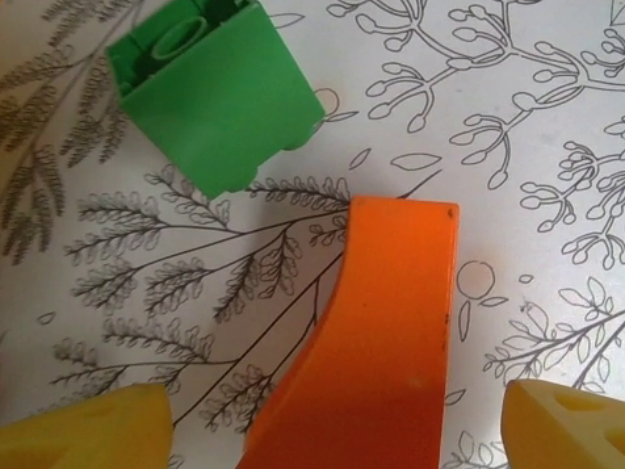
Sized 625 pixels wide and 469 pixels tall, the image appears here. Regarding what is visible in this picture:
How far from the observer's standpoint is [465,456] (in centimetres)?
11.9

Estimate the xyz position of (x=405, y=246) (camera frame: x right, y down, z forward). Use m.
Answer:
(0.017, 0.002, 0.092)

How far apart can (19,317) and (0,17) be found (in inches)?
2.88

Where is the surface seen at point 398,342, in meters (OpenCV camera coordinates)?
(0.015, 0.019, 0.090)

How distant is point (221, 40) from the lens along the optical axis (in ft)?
0.298

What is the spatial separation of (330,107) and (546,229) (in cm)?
5.9

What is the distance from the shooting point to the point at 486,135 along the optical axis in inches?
4.68

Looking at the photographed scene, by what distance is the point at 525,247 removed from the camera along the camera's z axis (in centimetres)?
11.9

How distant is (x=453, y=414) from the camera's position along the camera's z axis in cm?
11.9

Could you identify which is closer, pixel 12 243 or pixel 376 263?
pixel 376 263

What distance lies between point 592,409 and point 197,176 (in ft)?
0.266

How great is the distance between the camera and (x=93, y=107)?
0.124 meters

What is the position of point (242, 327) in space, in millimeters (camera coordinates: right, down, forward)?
(-16, 22, 122)

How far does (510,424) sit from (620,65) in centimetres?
8.8

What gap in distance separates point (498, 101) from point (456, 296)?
4.7cm

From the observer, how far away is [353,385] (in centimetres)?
9.0

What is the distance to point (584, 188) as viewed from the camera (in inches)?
4.64

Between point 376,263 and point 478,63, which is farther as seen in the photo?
point 478,63

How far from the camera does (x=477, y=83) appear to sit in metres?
0.119

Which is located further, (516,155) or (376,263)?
(516,155)

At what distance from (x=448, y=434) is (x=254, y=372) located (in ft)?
0.156
